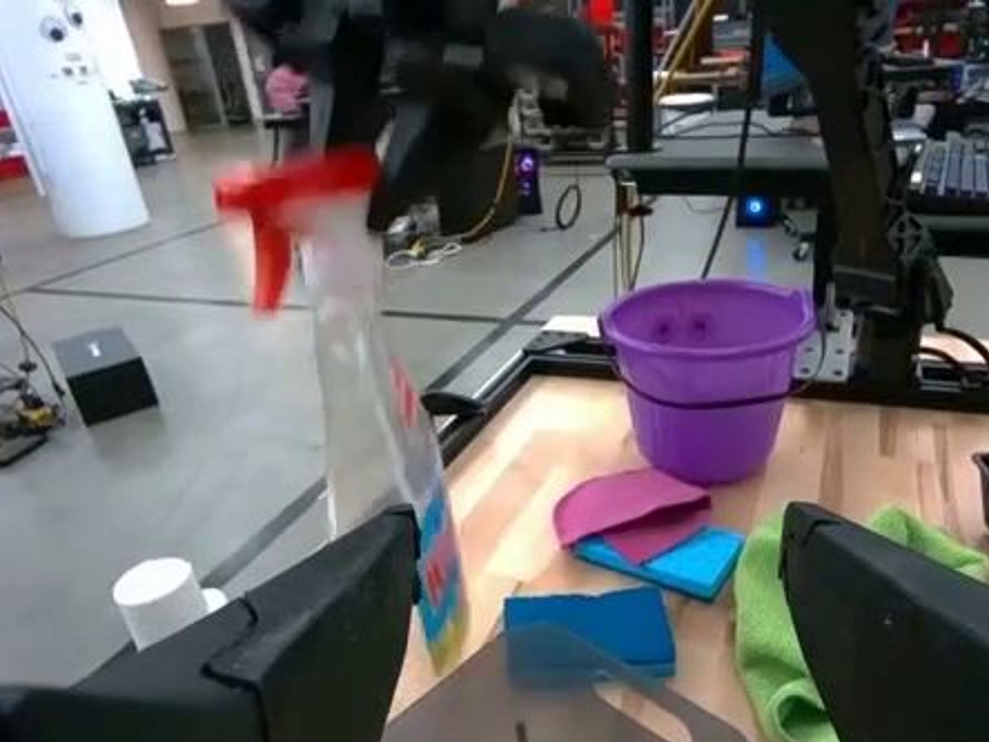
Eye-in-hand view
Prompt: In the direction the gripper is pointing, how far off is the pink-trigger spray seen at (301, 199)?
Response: Approx. 19.9 centimeters.

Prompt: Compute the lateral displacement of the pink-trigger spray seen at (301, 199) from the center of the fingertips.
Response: Left: 10.5 centimeters.

